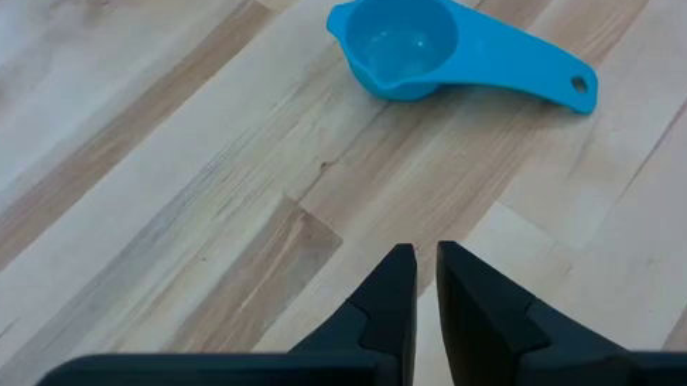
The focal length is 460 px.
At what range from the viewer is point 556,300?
0.19 meters

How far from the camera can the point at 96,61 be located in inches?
11.84

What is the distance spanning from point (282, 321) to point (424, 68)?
14.2cm

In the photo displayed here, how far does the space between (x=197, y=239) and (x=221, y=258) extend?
0.02 m

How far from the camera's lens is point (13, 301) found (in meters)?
0.24

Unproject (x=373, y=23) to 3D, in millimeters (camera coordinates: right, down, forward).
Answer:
(16, -90, 240)

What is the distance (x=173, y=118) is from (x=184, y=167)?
36mm

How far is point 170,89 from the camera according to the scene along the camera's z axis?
0.915ft

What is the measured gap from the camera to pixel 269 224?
0.23 metres

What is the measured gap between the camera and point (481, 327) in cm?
7.0

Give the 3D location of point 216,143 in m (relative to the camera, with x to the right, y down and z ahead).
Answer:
(-0.069, -0.027, 0.256)

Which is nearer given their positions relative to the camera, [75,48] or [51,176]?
[51,176]

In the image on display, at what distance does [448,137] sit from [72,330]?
0.20 m

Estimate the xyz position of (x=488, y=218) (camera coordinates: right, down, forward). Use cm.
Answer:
(6.7, 1.2, 20.8)

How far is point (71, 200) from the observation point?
258mm

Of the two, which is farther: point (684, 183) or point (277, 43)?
point (277, 43)

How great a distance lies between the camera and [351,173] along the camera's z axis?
23.2cm

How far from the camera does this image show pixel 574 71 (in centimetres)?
21.7

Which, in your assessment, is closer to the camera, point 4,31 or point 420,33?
point 420,33

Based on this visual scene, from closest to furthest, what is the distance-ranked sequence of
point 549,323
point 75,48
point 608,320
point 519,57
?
point 549,323
point 608,320
point 519,57
point 75,48

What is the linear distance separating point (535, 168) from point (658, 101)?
0.07 metres

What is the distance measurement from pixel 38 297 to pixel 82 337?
0.04m

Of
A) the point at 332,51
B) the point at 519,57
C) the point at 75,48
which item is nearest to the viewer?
the point at 519,57
